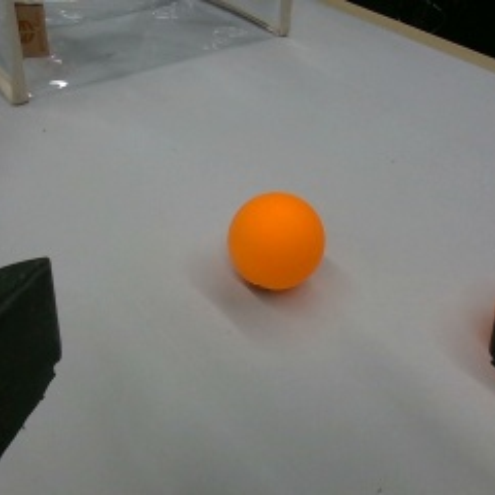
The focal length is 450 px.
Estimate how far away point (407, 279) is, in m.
0.21
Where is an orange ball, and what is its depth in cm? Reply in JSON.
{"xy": [277, 232], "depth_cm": 17.0}
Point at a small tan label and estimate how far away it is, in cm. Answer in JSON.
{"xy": [31, 21], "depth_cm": 26.3}
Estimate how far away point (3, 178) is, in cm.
23.3
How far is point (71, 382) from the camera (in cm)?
15.8
